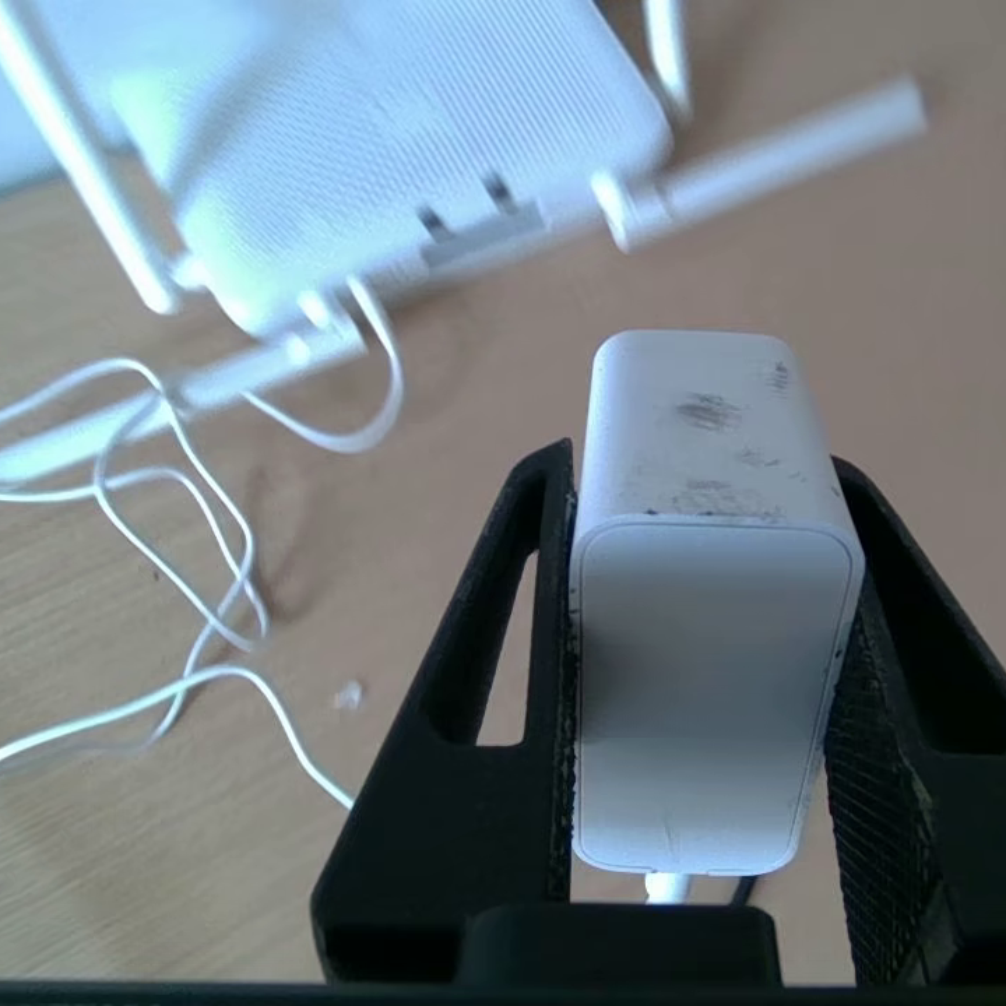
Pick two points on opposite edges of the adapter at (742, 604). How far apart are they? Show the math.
Actual span ≈ 3.0 cm
Edges: (573, 604), (857, 604)
Span in the image = 857 - 573 = 284 px
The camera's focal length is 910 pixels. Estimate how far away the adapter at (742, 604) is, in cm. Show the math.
Depth = focal length · actual span / span in the image = 910 · 3.0 / 284 = 9.6 cm
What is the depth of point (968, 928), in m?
0.063
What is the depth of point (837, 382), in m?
0.418
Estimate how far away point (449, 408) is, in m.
0.393
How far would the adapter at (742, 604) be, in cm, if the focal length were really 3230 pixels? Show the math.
Depth = focal length · actual span / span in the image = 3230 · 3.0 / 284 = 34.1 cm
